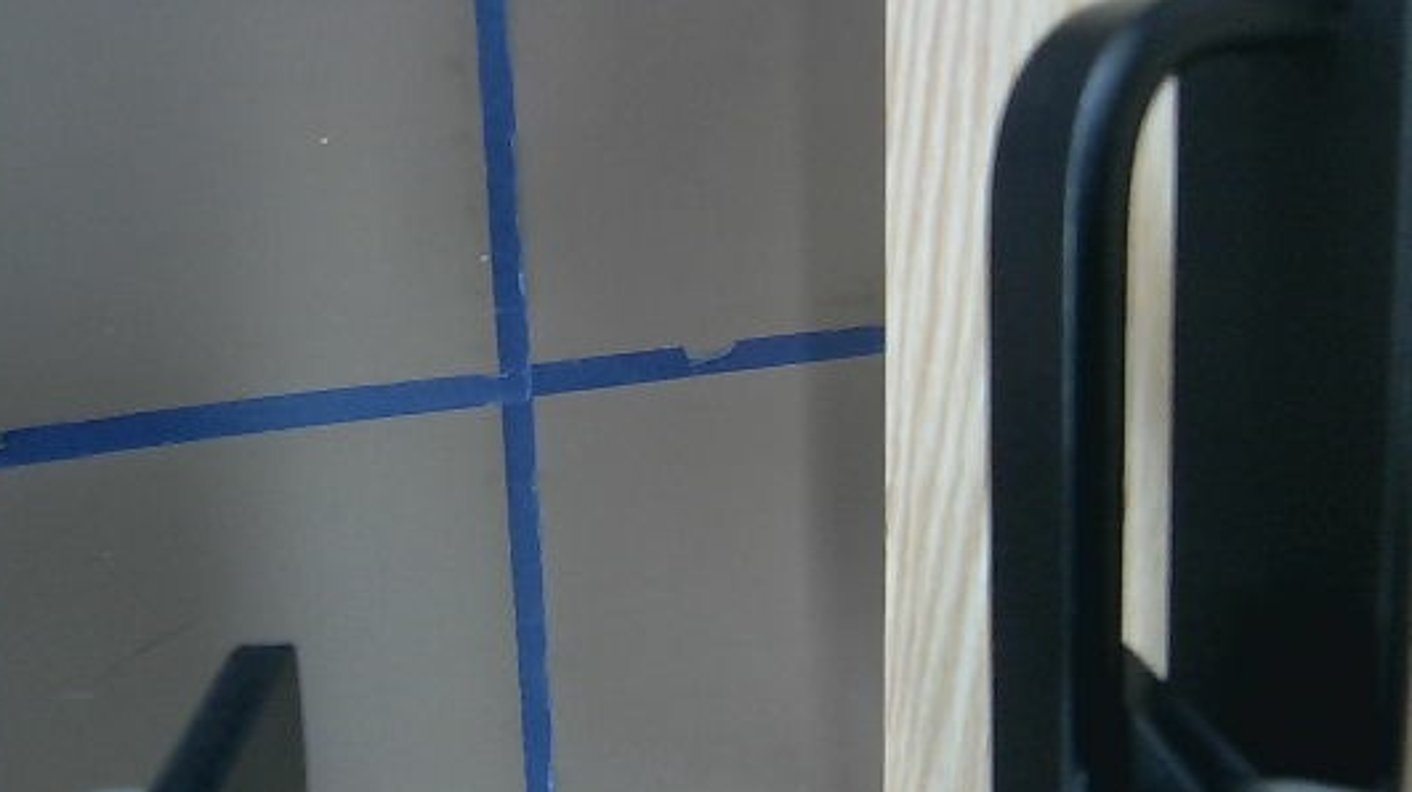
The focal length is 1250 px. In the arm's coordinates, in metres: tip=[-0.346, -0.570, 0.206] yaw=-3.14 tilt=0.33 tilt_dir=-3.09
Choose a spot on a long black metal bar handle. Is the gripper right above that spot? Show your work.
Long black metal bar handle: at (1088, 81)
Going straight down, the gripper lands at: (406, 389)
Error right in the picture ≈ 0.026 m
Error up in the picture ≈ 0.073 m
Picture right, in the arm's axes = (cos(yaw), sin(yaw)) = (cos(-3.14), sin(-3.14)) = (-1.000, -0.002)
Picture up, in the arm's axes = (-sin(yaw), cos(yaw)) = (0.002, -1.000)
Move = error right · picture right + error up · picture up = 0.026 · (-1.000, -0.002) + 0.073 · (0.002, -1.000) = (-0.026, -0.073) m
Goal = tip + move = (-0.346, -0.570) + (-0.026, -0.073) = (-0.372, -0.643) m
Distance to move = √((-0.026)² + (-0.073)²) = 0.077 m
Lined up (within 0.02 m)? 0.077 ≥ 0.02, so no
